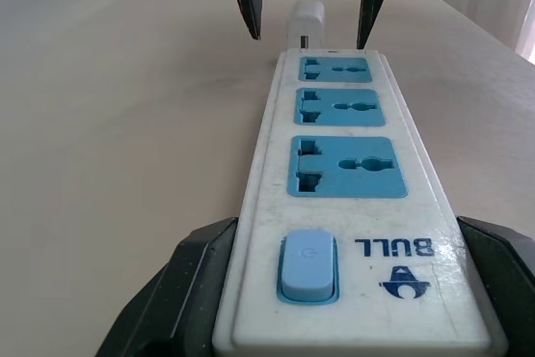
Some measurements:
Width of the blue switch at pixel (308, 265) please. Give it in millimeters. 13 millimetres
